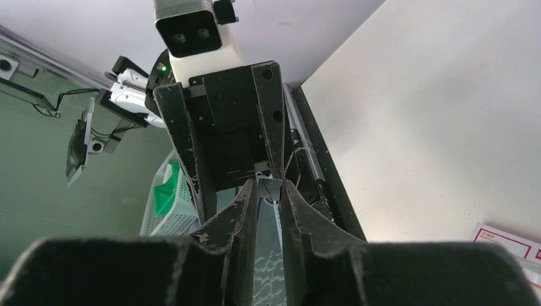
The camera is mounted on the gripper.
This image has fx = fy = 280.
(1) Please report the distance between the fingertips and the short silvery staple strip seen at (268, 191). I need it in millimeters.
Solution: The short silvery staple strip seen at (268, 191) is 4 mm away.
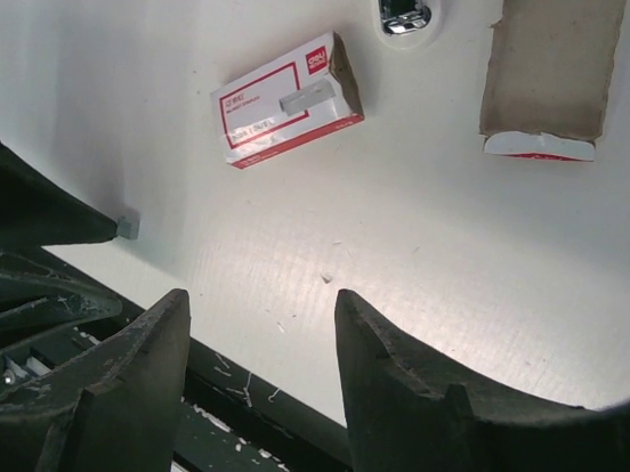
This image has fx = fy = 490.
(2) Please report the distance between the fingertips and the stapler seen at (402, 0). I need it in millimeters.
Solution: The stapler seen at (402, 0) is 127 mm away.
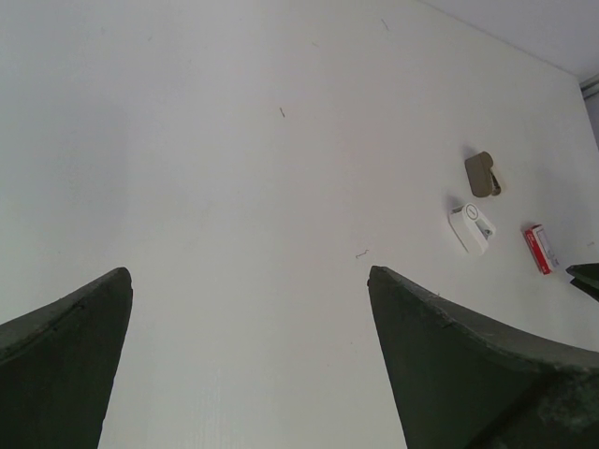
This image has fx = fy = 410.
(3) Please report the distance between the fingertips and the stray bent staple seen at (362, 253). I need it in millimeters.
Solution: The stray bent staple seen at (362, 253) is 337 mm away.
